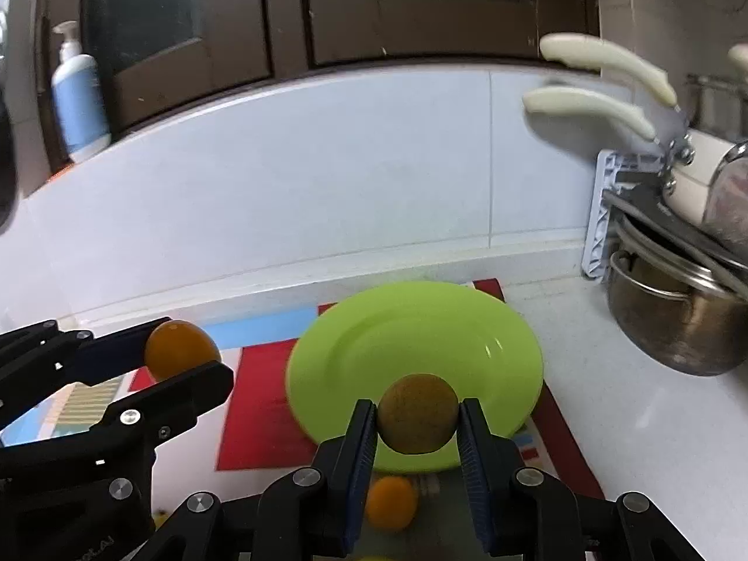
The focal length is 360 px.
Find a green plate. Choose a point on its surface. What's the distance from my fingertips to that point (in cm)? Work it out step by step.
Where the fingertips would meet: pixel (419, 410), depth ≈ 12.9 cm
Green plate: pixel (387, 333), depth ≈ 35.4 cm
Forward = object depth − fingertip depth = 35.4 − 12.9 = 22.5 cm
Right of the fingertips ≈ -3.0 cm
Down from the fingertips ≈ -1.5 cm
Total distance = √(forward² + right² + down²) = √(22.5² + (-3.0)² + (-1.5)²) = 22.7 cm
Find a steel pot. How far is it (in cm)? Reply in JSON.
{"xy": [669, 304], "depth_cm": 26.5}
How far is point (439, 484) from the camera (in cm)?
23.1
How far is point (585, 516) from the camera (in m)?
0.07
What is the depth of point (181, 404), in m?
0.10
